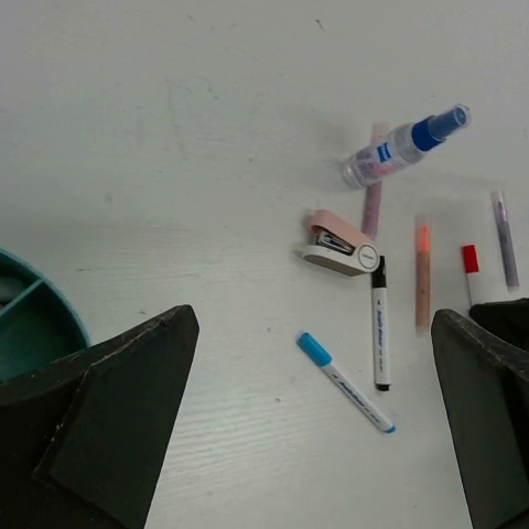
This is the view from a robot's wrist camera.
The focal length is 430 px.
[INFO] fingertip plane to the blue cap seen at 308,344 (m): 0.093
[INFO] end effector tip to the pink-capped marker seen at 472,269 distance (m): 0.357
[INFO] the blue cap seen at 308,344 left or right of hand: left
